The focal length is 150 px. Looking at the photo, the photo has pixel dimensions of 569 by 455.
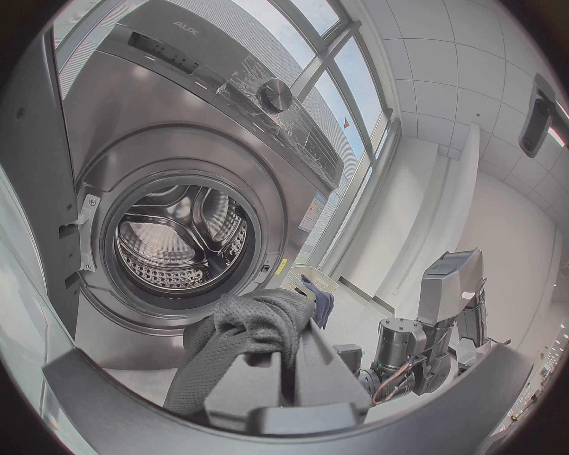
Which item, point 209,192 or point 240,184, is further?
point 209,192

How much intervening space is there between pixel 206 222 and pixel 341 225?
186.1cm

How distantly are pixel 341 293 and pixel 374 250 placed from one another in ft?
2.67

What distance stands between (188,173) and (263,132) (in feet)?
0.46

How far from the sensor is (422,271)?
5.642 ft

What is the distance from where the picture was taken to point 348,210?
200.7 cm

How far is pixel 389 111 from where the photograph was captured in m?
1.71

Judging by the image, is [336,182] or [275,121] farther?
[336,182]

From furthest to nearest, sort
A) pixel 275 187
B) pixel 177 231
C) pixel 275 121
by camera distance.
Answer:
pixel 177 231, pixel 275 187, pixel 275 121

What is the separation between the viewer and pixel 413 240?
1.85 metres

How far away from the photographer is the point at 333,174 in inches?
15.59

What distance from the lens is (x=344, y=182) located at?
1.98m

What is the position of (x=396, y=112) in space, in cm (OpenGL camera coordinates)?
(173.3, 177.7, -169.0)

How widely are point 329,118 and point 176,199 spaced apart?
1.54m

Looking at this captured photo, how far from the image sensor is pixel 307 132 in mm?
292

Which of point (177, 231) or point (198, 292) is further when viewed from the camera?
point (177, 231)

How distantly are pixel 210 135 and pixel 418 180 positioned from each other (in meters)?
2.76

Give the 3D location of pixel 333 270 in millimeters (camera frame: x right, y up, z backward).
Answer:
(739, -652, -2194)

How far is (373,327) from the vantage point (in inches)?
50.42

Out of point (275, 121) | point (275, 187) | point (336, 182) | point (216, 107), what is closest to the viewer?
point (216, 107)

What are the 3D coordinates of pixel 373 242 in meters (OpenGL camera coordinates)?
(1.327, -0.230, -2.100)

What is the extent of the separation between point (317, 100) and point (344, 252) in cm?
194.1

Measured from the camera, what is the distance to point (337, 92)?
1194 millimetres
